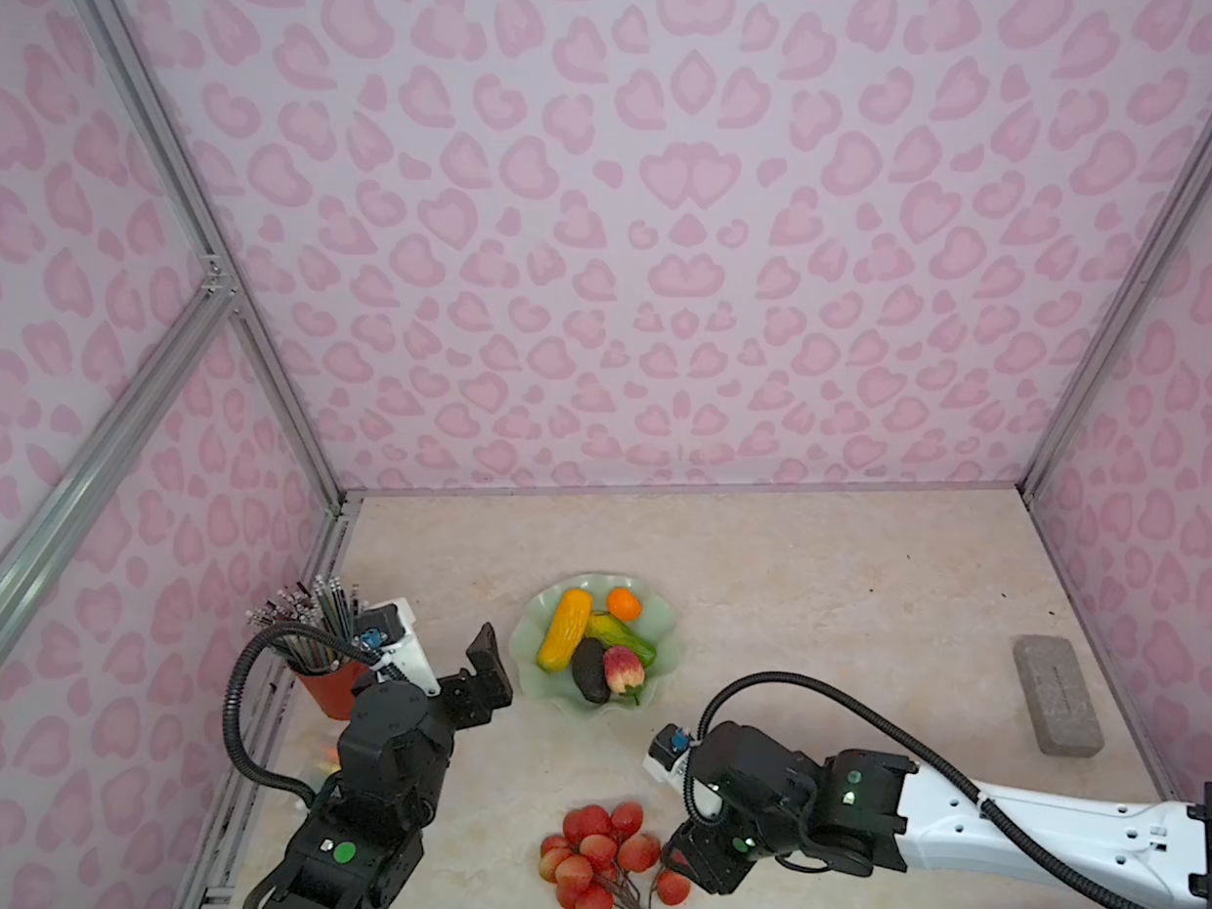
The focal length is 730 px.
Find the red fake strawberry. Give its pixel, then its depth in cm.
(623, 669), 93.7 cm
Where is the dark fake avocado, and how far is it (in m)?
(588, 656), 0.985 m
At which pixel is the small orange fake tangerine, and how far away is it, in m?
(623, 601), 1.014 m
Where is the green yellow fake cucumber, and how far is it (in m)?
(610, 633), 1.001 m
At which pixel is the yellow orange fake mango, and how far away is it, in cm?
(573, 619), 99.7 cm
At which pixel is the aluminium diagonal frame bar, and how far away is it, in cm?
(205, 308), 89.3 cm
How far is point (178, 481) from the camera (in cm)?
88.8
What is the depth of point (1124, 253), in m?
0.956
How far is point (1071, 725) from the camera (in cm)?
92.4
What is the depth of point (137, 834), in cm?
81.1
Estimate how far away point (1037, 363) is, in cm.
108.9
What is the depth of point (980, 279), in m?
0.988
